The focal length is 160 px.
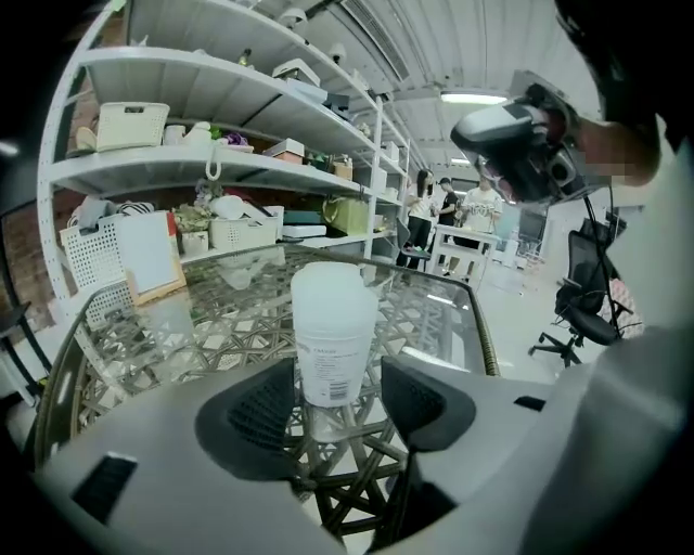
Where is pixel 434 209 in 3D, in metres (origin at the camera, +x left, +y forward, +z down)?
(-1.293, 2.045, -0.957)

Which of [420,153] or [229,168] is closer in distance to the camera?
[229,168]

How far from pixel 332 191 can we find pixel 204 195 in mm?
1044

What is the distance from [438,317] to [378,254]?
241.4cm

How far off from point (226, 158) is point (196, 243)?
1.171 feet

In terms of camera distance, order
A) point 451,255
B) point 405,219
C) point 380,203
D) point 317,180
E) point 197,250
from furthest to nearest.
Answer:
point 405,219, point 380,203, point 451,255, point 317,180, point 197,250

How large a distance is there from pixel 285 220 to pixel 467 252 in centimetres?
160.7

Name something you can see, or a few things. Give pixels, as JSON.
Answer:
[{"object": "cotton swab container", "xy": [334, 338]}]

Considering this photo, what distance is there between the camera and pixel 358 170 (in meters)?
1.513

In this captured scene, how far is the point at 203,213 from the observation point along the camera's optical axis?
1.831 ft

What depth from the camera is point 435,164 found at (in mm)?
4257

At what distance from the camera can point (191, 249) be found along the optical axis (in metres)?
0.524

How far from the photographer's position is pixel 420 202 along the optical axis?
1969 millimetres

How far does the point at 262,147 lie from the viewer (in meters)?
1.022

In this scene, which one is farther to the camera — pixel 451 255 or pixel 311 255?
pixel 451 255

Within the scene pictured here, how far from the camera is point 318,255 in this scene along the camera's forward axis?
0.491 metres

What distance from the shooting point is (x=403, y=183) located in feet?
6.763

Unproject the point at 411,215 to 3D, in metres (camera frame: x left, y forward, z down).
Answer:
(-0.951, 2.089, -0.862)
